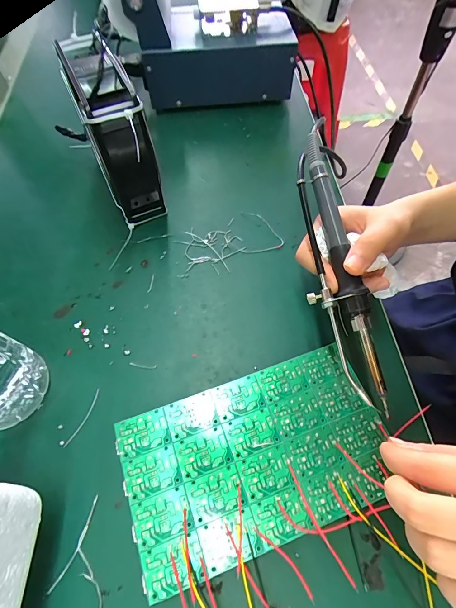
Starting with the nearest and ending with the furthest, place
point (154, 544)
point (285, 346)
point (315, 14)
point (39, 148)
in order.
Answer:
point (154, 544) → point (285, 346) → point (39, 148) → point (315, 14)

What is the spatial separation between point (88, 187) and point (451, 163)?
168.6cm

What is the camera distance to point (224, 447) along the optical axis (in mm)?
226

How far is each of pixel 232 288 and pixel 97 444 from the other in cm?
16.3

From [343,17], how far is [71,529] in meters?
1.430

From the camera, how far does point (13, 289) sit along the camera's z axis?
0.308m

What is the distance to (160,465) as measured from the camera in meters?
0.221

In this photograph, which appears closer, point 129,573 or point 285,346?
point 129,573

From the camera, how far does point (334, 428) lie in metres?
0.231

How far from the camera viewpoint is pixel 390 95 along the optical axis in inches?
68.77

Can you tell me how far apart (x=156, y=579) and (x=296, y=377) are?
0.487 ft

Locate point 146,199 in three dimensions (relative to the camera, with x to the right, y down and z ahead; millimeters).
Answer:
(-82, -105, 337)

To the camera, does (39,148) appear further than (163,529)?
Yes

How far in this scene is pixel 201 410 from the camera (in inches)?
9.37

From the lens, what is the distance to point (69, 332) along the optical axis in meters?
0.284

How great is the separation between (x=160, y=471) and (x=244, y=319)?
0.133 metres

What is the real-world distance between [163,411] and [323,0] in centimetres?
127.5

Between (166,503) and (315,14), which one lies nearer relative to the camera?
(166,503)

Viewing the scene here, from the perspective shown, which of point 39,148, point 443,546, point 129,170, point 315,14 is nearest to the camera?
point 443,546

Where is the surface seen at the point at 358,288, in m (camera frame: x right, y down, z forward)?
(0.090, -0.010, 0.230)

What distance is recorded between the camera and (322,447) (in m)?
0.225

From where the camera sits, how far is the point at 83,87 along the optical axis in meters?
0.262

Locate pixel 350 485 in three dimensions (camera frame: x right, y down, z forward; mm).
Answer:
(78, 116, 214)
